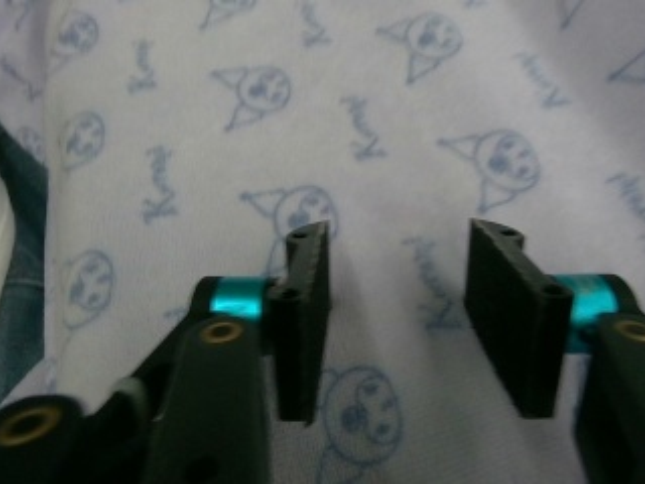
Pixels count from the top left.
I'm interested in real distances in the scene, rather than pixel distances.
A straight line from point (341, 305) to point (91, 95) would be 13.4 cm long.
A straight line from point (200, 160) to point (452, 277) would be 10.0 cm long.
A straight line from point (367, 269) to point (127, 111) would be 11.5 cm long.
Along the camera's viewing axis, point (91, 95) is 18.3 cm out.
